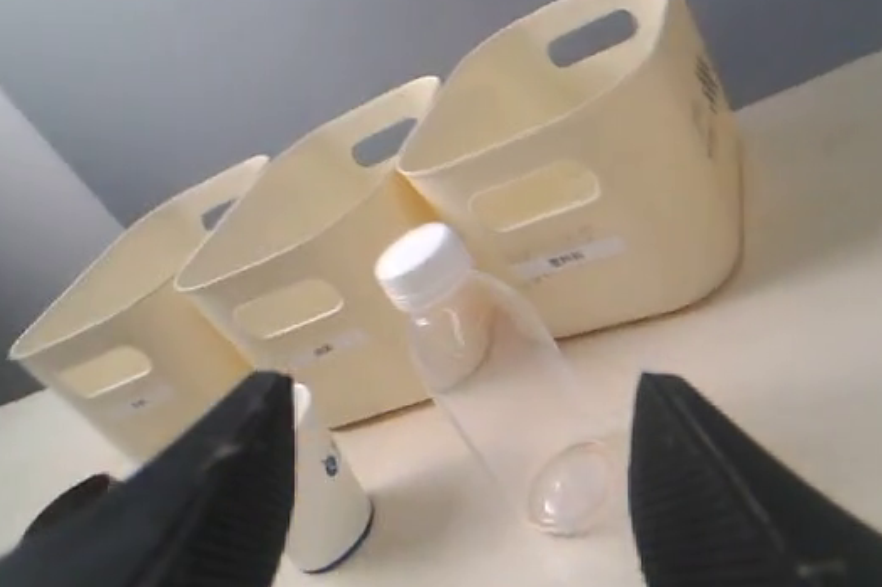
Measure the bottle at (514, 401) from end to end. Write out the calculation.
Real size ~ 16.5 cm
Opposite edges: (408, 234), (593, 525)
Apparent size = sqrt((593 - 408)**2 + (525 - 234)**2) = 345 px
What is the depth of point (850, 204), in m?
0.488
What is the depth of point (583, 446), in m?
0.402
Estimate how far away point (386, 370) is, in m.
0.533
